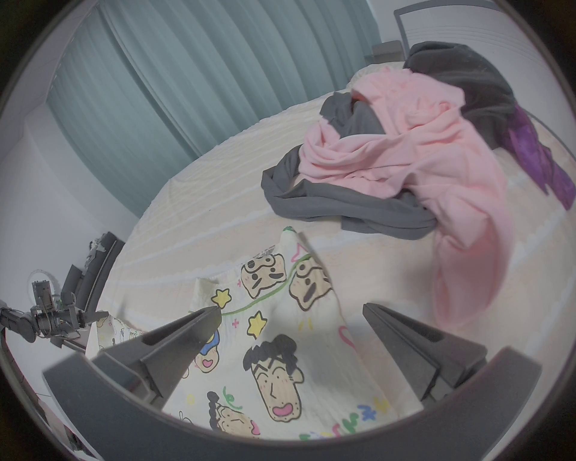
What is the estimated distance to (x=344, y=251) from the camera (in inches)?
5.26

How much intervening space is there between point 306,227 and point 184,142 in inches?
58.27

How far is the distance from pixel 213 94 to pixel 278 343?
1.408 metres

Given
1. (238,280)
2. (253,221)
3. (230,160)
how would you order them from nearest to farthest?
(238,280), (253,221), (230,160)

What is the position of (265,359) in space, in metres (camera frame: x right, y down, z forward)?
(-0.016, 0.093, 0.093)

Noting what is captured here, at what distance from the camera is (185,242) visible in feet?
0.887

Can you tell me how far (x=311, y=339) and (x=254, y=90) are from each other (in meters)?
1.330

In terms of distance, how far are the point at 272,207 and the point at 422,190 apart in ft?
0.542

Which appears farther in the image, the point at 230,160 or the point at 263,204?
the point at 230,160

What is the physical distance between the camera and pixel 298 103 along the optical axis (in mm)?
935

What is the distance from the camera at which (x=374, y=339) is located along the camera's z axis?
0.083 meters

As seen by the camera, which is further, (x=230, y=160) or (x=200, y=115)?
(x=200, y=115)

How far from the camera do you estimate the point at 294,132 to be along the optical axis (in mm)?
389

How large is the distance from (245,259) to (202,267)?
0.254ft

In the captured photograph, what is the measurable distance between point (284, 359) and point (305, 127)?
1.585ft

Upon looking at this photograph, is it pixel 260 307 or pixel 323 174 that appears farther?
pixel 323 174

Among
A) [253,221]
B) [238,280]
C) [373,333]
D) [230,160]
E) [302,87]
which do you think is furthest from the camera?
[302,87]

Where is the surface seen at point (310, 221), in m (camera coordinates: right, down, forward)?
(0.026, -0.010, 0.170)

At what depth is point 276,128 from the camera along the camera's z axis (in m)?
0.503

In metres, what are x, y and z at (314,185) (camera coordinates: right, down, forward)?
(0.027, -0.047, 0.152)

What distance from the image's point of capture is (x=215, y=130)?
3.411 ft

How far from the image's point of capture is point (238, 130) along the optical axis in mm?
1056

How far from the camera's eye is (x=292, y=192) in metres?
0.171
